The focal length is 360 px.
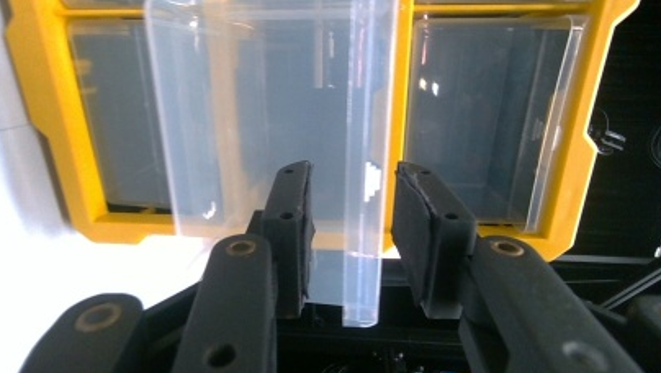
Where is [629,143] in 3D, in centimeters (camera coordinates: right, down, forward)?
(115.0, -16.7, 137.6)

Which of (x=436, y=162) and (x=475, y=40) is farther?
(x=436, y=162)

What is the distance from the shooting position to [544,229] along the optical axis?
0.207 meters

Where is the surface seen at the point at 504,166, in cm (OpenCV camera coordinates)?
(10.4, -1.2, 21.2)

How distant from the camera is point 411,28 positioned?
180 mm

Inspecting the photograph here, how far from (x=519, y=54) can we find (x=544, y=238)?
0.343ft

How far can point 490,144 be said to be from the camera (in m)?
0.210

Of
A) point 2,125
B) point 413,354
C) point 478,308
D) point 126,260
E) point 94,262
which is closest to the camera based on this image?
point 478,308

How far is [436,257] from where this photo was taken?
0.080 meters

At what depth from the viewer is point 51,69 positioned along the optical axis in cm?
18.8

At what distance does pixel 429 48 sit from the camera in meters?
0.187

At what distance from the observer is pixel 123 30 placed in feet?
0.625

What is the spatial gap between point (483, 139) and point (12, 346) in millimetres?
292

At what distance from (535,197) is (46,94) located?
0.282 m

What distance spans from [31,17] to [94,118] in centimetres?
5.7

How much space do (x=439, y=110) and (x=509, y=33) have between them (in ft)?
0.171

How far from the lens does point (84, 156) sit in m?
0.211

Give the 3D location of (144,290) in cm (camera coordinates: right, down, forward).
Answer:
(-16.9, 9.5, 32.0)

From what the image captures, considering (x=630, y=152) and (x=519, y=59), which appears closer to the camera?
(x=519, y=59)

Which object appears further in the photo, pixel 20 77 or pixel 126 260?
pixel 126 260

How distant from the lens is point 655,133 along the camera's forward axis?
4.454 feet

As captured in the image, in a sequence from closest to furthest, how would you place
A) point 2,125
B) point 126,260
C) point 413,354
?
1. point 2,125
2. point 126,260
3. point 413,354

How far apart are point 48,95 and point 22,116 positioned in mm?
21
